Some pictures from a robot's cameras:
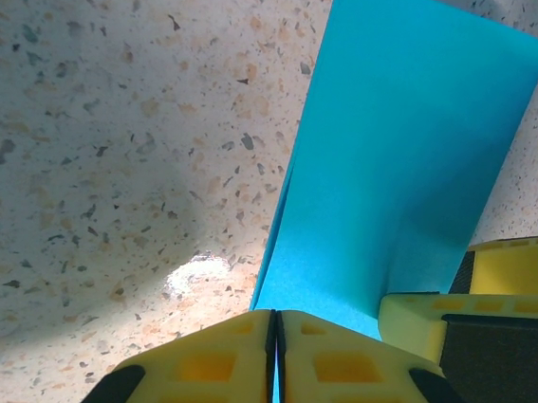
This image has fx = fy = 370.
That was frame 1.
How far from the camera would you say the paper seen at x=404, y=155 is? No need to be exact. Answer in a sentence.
The distance between the lens and the paper seen at x=404, y=155 is 127 millimeters.
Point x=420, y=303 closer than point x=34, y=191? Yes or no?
no
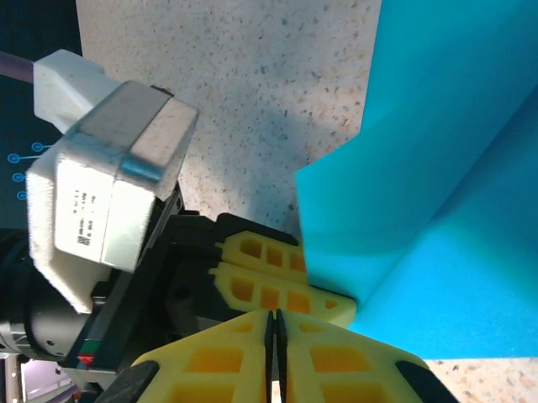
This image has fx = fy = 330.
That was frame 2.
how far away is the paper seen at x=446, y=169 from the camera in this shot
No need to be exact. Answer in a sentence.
The paper seen at x=446, y=169 has a depth from the camera of 102 millimeters.
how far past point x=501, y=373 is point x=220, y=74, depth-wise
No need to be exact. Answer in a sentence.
The depth gap between point x=501, y=373 and the farther point x=220, y=74 is 105 millimeters.
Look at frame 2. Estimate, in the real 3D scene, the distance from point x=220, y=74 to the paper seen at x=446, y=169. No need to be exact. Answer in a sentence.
The vector from point x=220, y=74 to the paper seen at x=446, y=169 has a length of 156 millimeters.
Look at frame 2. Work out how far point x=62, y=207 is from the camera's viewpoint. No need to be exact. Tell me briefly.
Point x=62, y=207 has a depth from the camera of 80 millimeters.
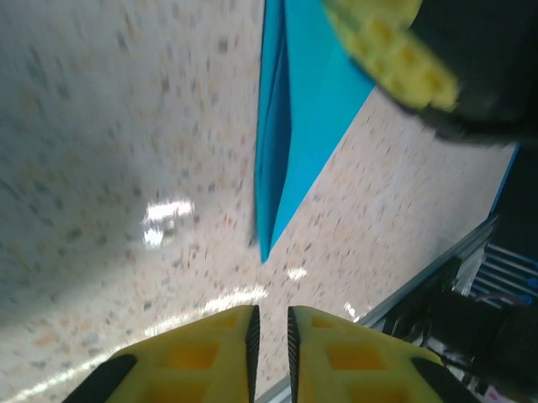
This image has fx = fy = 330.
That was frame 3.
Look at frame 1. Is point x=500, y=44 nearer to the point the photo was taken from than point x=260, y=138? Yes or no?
no
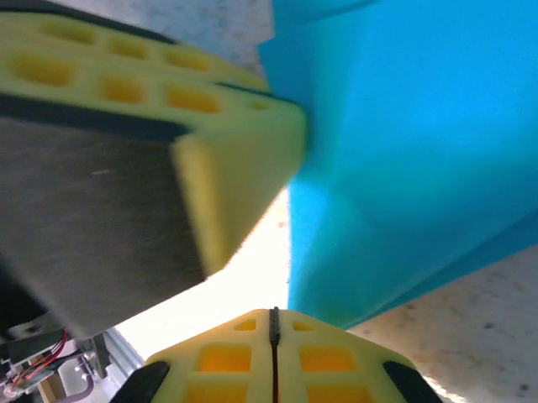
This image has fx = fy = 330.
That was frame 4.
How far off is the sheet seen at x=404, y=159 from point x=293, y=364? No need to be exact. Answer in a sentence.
The distance separating point x=293, y=364 and the sheet seen at x=404, y=159 is roughly 44 millimeters.
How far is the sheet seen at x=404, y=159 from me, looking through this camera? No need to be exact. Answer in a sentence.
From the lens, the sheet seen at x=404, y=159 is about 64 millimeters away.
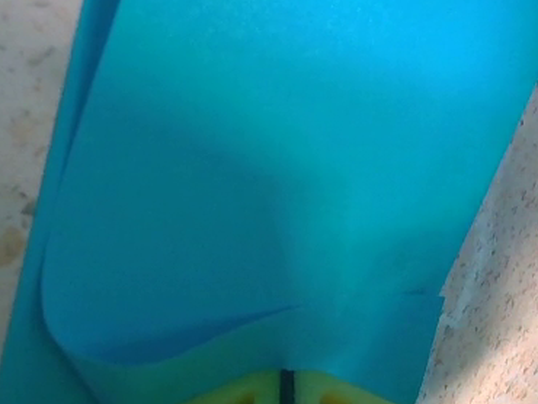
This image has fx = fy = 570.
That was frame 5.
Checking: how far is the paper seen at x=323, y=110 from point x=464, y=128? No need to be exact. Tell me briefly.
Straight-line distance, the paper seen at x=323, y=110 to point x=464, y=128: 44 millimeters.
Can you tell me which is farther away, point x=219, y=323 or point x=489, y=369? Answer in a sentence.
Between point x=219, y=323 and point x=489, y=369, the one lying at greater depth is point x=489, y=369.
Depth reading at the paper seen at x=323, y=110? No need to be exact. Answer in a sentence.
The paper seen at x=323, y=110 has a depth from the camera of 80 millimeters.
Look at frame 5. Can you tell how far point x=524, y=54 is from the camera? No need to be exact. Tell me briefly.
Point x=524, y=54 has a depth from the camera of 120 millimeters.
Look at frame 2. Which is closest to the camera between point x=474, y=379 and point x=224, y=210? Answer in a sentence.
In the comparison between point x=474, y=379 and point x=224, y=210, the closer to the camera is point x=474, y=379.
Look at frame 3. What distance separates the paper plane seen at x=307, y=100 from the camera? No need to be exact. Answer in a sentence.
The depth of the paper plane seen at x=307, y=100 is 134 millimeters.
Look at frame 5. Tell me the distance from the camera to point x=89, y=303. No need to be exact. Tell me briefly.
Point x=89, y=303 has a depth from the camera of 63 millimeters.
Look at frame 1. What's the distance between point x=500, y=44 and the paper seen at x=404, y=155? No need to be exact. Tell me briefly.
Point x=500, y=44 and the paper seen at x=404, y=155 are 54 millimeters apart.
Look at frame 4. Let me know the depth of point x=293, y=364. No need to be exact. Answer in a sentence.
As far as I can tell, point x=293, y=364 is 61 millimeters from the camera.
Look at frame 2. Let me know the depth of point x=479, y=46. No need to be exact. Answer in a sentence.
Seen from the camera, point x=479, y=46 lies at a depth of 93 millimeters.
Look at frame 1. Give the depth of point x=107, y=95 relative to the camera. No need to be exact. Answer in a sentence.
Seen from the camera, point x=107, y=95 lies at a depth of 77 millimeters.
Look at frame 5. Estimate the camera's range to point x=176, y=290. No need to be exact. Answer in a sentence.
Relative to the camera, point x=176, y=290 sits at a depth of 72 millimeters.
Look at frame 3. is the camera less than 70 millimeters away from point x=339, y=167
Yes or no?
no
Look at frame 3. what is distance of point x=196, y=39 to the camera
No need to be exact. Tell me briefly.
The range from the camera to point x=196, y=39 is 94 millimeters.
